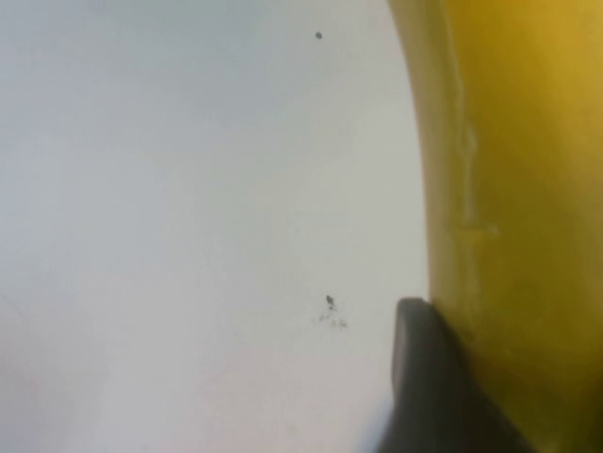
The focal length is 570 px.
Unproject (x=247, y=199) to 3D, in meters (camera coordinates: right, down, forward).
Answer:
(-0.025, -0.019, 0.277)

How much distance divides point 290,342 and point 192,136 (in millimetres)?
111

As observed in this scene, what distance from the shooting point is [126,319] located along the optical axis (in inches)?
11.05

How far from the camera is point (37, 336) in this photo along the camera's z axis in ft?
0.937

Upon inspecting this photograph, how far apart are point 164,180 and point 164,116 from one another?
0.105ft

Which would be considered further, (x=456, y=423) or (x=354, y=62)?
(x=354, y=62)

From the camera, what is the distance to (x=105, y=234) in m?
0.285

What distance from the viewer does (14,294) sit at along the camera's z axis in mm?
289

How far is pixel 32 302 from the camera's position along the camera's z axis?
0.287 metres

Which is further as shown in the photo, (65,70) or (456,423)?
(65,70)

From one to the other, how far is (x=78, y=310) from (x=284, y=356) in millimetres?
104

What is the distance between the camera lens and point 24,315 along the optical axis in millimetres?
288

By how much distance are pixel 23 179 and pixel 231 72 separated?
0.390 feet

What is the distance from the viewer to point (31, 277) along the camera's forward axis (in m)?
0.288

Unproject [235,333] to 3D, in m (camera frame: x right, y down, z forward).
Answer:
(-0.031, 0.045, 0.273)

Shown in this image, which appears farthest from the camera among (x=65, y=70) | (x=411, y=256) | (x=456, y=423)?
(x=65, y=70)

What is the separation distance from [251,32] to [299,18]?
0.024 m

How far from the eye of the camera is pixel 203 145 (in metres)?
0.281

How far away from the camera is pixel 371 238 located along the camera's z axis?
268 millimetres

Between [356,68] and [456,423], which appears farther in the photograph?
[356,68]

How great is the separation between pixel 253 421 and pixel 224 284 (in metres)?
0.066

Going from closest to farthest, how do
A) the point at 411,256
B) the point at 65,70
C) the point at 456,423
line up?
the point at 456,423 → the point at 411,256 → the point at 65,70

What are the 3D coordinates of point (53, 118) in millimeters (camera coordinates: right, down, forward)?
(-125, -61, 292)
